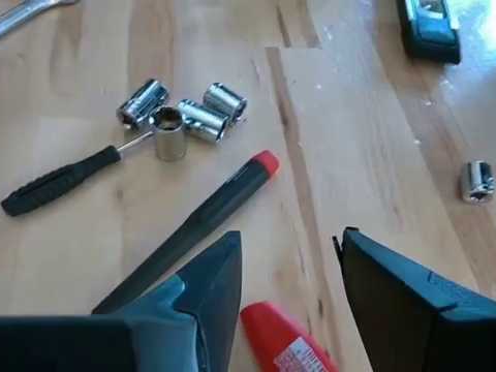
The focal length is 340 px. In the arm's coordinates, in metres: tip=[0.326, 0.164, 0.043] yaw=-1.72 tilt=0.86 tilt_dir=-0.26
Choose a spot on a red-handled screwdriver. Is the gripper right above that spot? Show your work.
Red-handled screwdriver: pixel (277, 341)
Going straight down, the gripper lands at: (269, 281)
Offset right in the picture ~ 0.002 m
Offset up in the picture ~ -0.026 m
Picture right, in the arm's axes = (cos(yaw), sin(yaw)) = (cos(-1.72), sin(-1.72)) = (-0.149, -0.989)
Picture up, in the arm's axes = (-sin(yaw), cos(yaw)) = (0.989, -0.149)
Move = offset right * picture right + offset up * picture up = 0.002 * (-0.149, -0.989) + (-0.026) * (0.989, -0.149) = (-0.026, 0.002) m
Target = tip + move = (0.326, 0.164) + (-0.026, 0.002) = (0.300, 0.166) m
Distance to move = sqrt((-0.026)**2 + 0.002**2) = 0.026 m
Lined up (within 0.02 m)? 0.026 >= 0.02, so no
